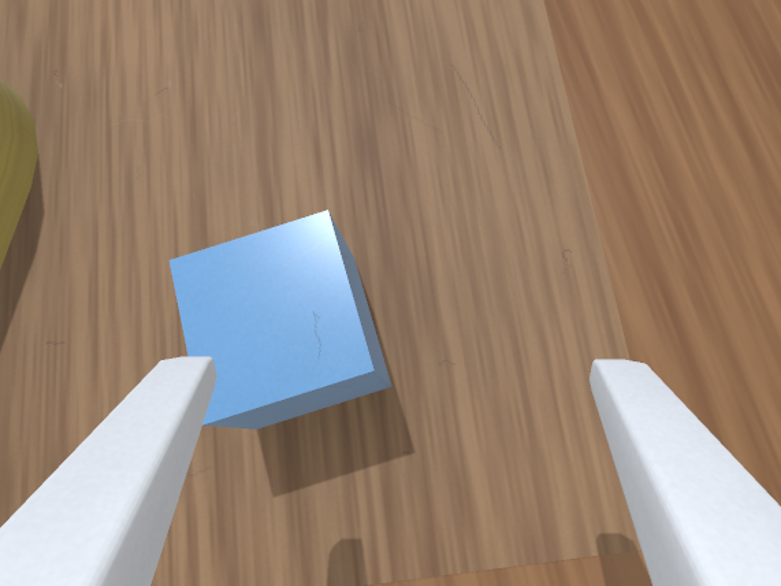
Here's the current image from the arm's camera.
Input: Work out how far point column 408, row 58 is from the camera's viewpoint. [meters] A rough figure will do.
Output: 0.18 m.
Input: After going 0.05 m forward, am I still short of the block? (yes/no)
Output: No.
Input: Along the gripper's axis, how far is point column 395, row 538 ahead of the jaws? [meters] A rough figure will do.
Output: 0.02 m.
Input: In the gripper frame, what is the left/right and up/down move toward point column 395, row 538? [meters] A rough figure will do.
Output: Left: 0.00 m, down: 0.07 m.
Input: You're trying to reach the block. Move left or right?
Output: Left.
